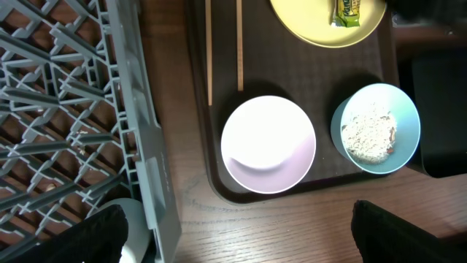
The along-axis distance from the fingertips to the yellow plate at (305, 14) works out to 0.313 metres.
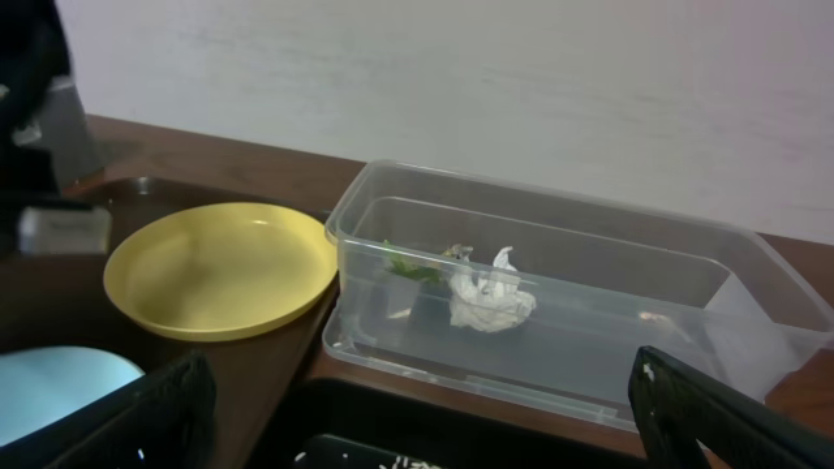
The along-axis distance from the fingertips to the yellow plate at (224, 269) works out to 0.253 metres.
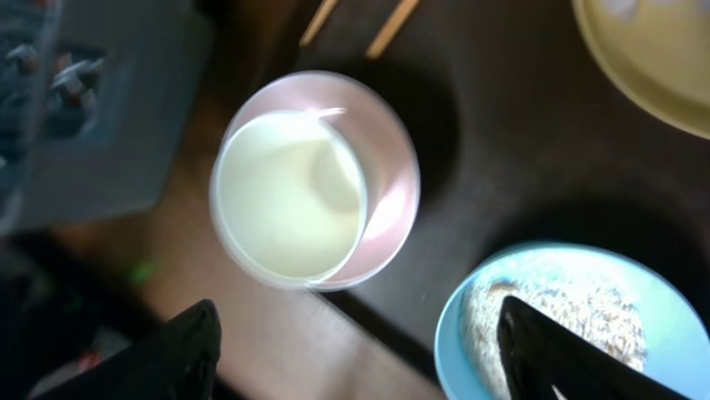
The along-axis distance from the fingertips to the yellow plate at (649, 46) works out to 0.123 metres.
